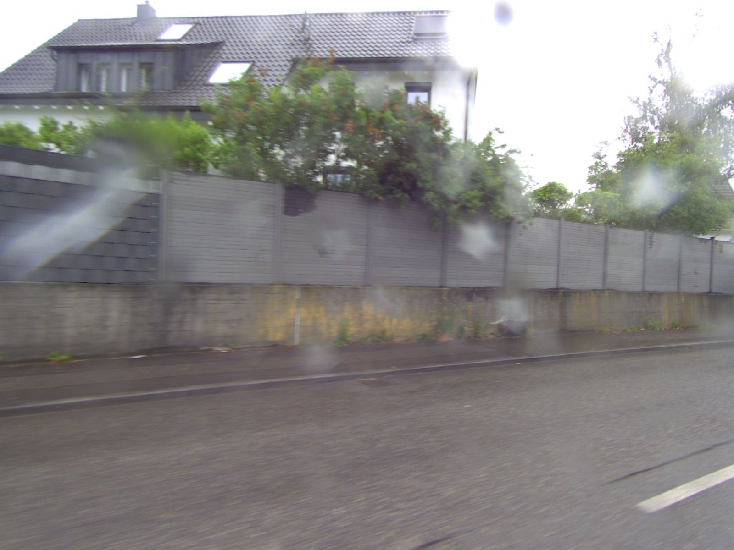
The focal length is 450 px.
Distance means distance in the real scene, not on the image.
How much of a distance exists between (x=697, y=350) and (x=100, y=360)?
12.2 meters

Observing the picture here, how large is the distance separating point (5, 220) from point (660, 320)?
1622 centimetres

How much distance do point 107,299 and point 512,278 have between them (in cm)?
867

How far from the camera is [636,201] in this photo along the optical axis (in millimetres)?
13644

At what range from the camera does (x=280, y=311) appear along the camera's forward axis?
8226 millimetres

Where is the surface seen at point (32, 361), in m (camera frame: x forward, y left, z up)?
(6.46, 4.70, -1.18)

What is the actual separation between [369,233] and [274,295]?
2298mm

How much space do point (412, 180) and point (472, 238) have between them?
2003 mm

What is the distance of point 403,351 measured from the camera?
832cm

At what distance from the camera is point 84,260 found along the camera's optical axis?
6.88 meters

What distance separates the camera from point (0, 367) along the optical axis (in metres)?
6.26

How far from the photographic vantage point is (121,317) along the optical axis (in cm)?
706

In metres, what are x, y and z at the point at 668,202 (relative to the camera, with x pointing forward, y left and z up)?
(14.15, -9.59, 2.22)

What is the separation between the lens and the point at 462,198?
9.33 metres

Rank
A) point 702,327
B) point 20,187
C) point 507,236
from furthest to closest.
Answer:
point 702,327
point 507,236
point 20,187

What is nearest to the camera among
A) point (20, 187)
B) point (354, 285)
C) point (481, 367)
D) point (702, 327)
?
point (20, 187)

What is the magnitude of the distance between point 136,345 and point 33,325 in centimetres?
133

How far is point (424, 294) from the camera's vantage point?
9.79 metres

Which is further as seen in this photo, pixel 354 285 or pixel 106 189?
pixel 354 285

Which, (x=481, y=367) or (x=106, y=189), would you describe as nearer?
(x=106, y=189)

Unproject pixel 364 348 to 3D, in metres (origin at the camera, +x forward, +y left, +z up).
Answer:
(8.63, 0.04, -1.35)

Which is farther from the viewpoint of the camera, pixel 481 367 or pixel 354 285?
pixel 354 285

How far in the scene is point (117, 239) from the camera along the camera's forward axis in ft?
23.2
